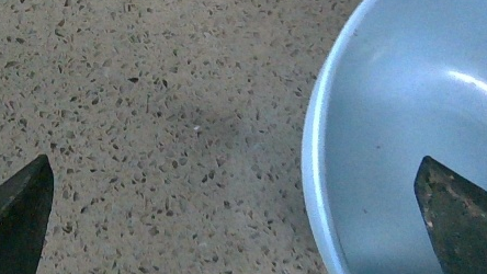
Question: what sideways move puts the gripper in line with the blue bowl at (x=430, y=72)? No need to be exact. Tell me briefly.
Answer: Around 8 centimeters to the right.

Question: Along the direction of approach, how far does the blue bowl lie ahead of the tips? No need to be exact. Tell me briefly.
Answer: Still 7 centimeters.

